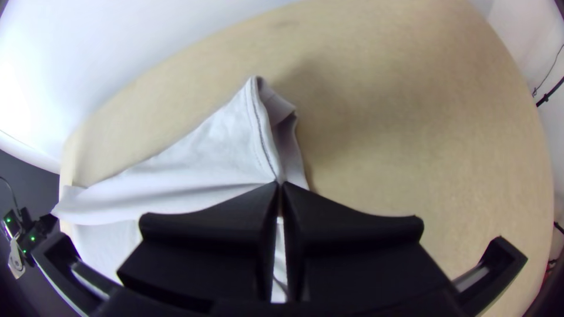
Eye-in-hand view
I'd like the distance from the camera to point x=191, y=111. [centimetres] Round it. 22 cm
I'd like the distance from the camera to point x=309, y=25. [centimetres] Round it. 21 cm
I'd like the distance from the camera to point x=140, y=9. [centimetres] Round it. 20 cm
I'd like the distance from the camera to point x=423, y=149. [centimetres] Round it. 13 cm
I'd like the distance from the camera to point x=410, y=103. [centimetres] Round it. 15 cm
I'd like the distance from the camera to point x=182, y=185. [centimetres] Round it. 18 cm
